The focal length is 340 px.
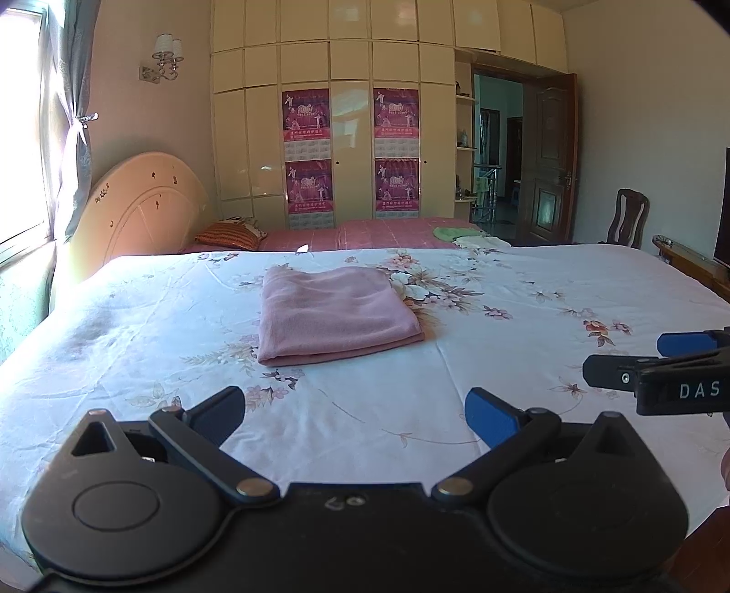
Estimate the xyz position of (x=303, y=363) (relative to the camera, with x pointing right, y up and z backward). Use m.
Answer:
(-0.069, -0.069, -0.435)

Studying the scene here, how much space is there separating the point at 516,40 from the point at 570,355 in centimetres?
335.6

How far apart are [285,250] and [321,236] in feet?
1.134

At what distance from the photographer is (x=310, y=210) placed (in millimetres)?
2814

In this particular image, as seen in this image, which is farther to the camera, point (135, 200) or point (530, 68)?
point (530, 68)

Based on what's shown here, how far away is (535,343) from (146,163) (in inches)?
69.93

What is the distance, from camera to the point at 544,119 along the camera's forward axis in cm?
279.4

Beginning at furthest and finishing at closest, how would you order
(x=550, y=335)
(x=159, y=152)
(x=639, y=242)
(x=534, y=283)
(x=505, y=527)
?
1. (x=639, y=242)
2. (x=159, y=152)
3. (x=534, y=283)
4. (x=550, y=335)
5. (x=505, y=527)

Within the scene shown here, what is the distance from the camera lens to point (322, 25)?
2056 mm

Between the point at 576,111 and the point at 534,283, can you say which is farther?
the point at 576,111

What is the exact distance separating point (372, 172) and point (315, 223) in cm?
65.9

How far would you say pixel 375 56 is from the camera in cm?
223.9

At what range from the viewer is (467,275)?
737mm

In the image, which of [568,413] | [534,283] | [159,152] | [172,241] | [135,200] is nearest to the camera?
[568,413]

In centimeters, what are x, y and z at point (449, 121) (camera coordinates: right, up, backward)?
(80.3, 164.6, -255.8)

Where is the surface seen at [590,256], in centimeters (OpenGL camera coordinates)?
(71.4, 16.7, -85.4)

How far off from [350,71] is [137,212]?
2.035 meters

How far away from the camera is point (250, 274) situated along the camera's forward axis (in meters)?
0.774

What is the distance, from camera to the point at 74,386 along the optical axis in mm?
358

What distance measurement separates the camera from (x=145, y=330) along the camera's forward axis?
51.7 centimetres

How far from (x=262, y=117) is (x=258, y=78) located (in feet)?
1.174

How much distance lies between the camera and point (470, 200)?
3.108m
